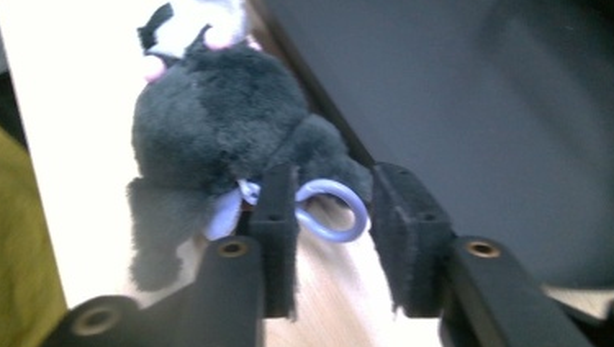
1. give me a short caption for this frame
Gripper reaching toward a plush toy's loop
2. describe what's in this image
A dark grey plush toy lies on a pale surface beside a large black object, with a purple loop between two black gripper fingers in front.
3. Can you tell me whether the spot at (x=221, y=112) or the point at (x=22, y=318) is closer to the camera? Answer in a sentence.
Comparing how far the spot at (x=221, y=112) and the point at (x=22, y=318) are from the camera, the nearer is the spot at (x=221, y=112).
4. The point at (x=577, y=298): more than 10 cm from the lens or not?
Yes.
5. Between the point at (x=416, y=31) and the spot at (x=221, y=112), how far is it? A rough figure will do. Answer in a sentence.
The distance from the spot at (x=221, y=112) to the point at (x=416, y=31) is 12 cm.
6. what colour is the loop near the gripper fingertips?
Light purple
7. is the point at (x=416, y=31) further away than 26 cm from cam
No.
